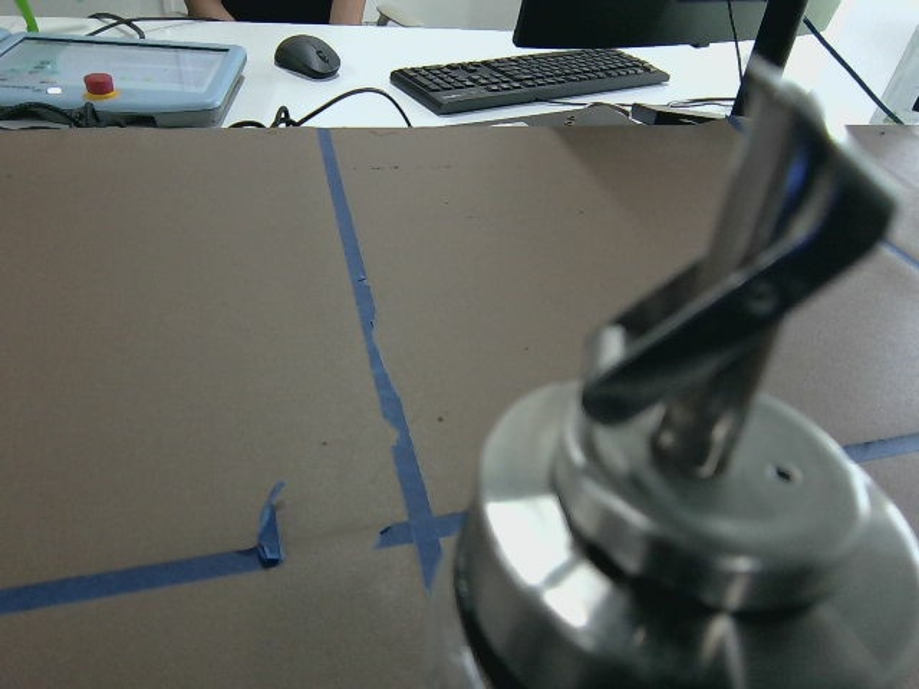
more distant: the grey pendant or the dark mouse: dark mouse
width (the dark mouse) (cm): 9.4
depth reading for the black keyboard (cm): 98.6
